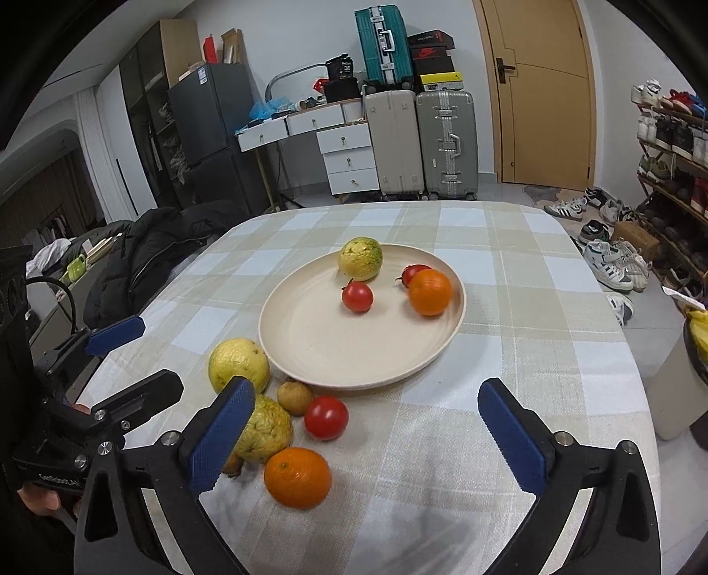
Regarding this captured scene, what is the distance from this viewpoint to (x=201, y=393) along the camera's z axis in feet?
0.74

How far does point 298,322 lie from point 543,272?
289 millimetres

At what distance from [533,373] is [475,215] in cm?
31.3

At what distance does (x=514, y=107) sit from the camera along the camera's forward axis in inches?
55.17

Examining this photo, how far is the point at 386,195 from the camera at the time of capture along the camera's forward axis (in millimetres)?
1722

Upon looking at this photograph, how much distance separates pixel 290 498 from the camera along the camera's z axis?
0.12 meters

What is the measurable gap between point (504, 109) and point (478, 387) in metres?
2.21

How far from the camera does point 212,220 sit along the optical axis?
2.679 feet

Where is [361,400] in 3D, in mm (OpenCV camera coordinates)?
(-4, 72, 200)

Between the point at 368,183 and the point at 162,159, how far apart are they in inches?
84.48

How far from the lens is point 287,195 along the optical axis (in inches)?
89.39

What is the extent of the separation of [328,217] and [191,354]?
35.0cm

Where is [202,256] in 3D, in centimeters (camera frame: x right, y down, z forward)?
(-34.9, -10.7, 49.3)

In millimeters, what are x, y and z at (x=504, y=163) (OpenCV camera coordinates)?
(1099, -1139, 1745)

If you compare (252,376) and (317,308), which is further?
(317,308)

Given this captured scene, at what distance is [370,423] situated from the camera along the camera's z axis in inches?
7.21

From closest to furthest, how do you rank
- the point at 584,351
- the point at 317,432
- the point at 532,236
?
the point at 317,432 → the point at 584,351 → the point at 532,236

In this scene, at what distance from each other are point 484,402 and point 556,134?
2409mm

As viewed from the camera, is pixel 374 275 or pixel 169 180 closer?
pixel 374 275

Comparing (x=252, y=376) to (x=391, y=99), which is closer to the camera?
(x=252, y=376)

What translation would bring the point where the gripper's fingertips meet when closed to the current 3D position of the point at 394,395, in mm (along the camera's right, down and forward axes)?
(20, 31, 70)

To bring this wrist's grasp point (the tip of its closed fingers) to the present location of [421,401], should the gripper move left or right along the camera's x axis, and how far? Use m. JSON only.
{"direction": "right", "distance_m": 0.039}

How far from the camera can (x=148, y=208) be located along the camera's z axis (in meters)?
2.18

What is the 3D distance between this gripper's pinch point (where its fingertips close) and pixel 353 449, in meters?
0.07

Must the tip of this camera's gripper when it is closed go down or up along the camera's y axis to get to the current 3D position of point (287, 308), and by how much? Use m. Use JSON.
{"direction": "up", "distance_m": 0.034}

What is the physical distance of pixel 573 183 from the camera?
1629 mm

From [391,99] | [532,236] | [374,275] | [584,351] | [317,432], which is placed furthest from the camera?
[391,99]
